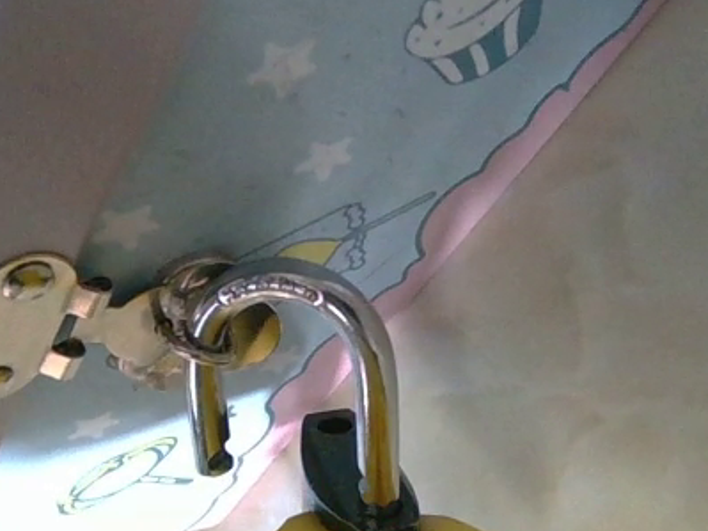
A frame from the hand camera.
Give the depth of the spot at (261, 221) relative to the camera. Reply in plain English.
Close to 3.2 inches.
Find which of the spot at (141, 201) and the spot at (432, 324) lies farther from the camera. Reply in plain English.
The farther one is the spot at (432, 324).
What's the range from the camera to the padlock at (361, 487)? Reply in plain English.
Somewhere near 3.4 inches.
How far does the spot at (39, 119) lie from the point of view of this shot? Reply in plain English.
I'd say 2.3 inches.
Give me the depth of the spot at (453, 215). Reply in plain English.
Estimated at 4.1 inches.
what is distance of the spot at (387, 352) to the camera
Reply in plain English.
Maybe 3.3 inches.
